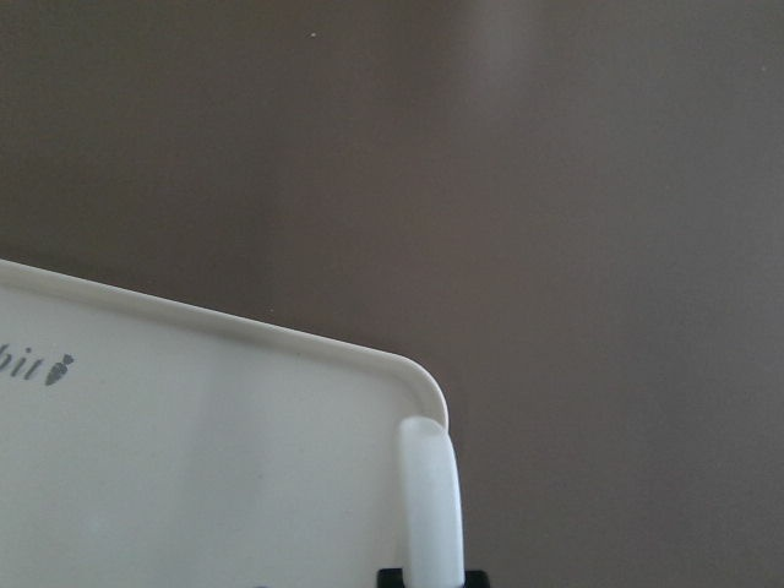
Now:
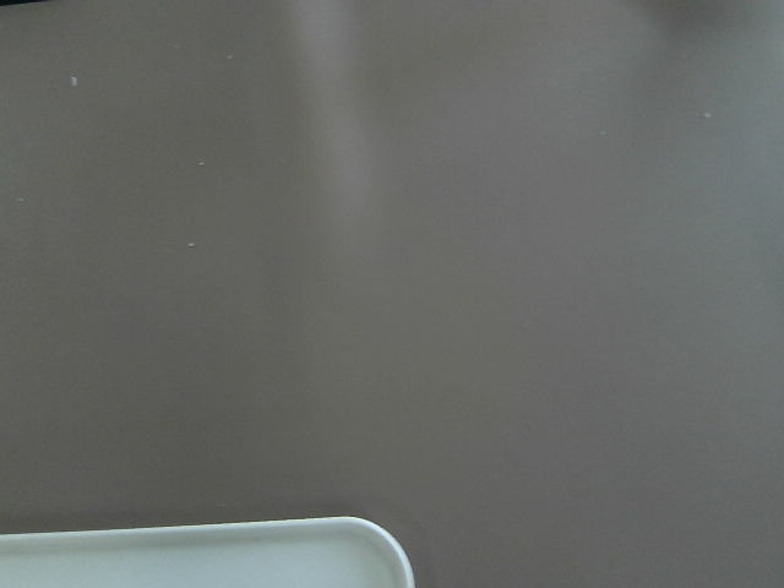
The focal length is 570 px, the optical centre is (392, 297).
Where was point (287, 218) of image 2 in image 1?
[415, 42]
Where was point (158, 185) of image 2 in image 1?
out of view
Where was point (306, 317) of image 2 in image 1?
[410, 151]
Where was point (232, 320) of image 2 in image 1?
[330, 128]
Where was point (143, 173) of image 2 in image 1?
out of view
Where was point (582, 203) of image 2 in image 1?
[715, 131]
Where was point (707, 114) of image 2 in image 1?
out of view
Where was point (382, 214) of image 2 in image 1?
[515, 73]
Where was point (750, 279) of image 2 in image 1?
out of view
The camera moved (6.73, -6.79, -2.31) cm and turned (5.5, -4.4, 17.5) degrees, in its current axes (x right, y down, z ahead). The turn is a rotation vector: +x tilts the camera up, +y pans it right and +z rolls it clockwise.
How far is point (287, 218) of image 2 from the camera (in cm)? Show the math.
Same point in image 1: (415, 42)
Lens distortion: small
With the camera's turn undone = (415, 42) rotated by (-5.5, 4.4, -17.5) degrees = (390, 102)
Parallax in y = 102 − 218 = -116 px
Pixels from centre = 102 − 297 = -195 px
Depth = (focal length × move down − pixels from centre × move ahead) ÷ parallax = (570 × (-6.79) − (-195) × (-2.31)) ÷ (-116) = (-3870.3 − 450.45) ÷ (-116) = -4320.75 ÷ (-116) = 37.2 cm
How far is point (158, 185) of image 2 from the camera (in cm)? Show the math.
Same point in image 1: out of view, so can't triangulate
Estimated depth ≈ 38.2 cm
